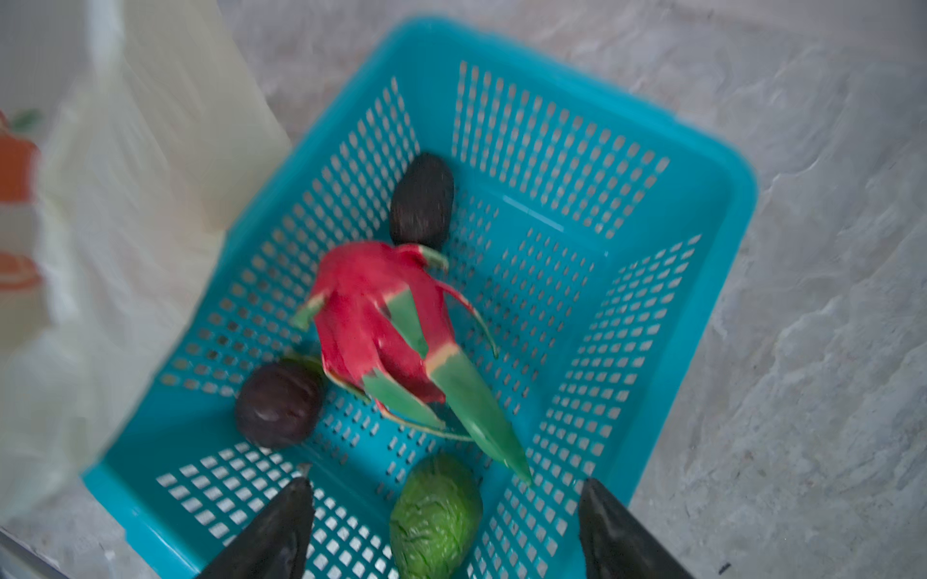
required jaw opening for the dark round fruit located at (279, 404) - 55 mm
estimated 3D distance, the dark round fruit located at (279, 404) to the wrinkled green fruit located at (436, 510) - 123 mm
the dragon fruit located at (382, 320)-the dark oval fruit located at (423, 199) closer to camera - The dragon fruit
